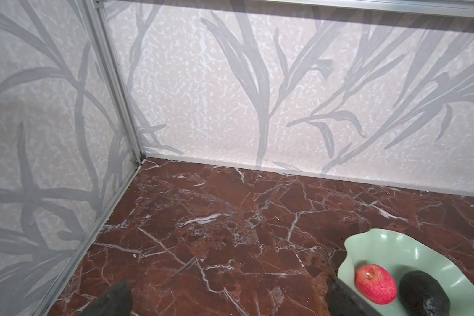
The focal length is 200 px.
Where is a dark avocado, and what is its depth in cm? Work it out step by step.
Pixel: (424, 298)
Edge pixels: (410, 315), (444, 292)
Size in pixels = √((444 − 410)² + (315 − 292)²) = 41 px
Actual size ≈ 6.4 cm
Depth = focal length × actual size / size in pixels = 200 × 6.4 / 41 = 31.2 cm
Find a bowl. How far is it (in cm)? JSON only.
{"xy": [391, 249], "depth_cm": 39.4}
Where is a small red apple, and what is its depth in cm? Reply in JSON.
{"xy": [375, 281], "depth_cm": 34.3}
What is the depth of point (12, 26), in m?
0.299
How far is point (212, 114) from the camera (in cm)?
55.1
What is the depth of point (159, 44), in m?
0.456
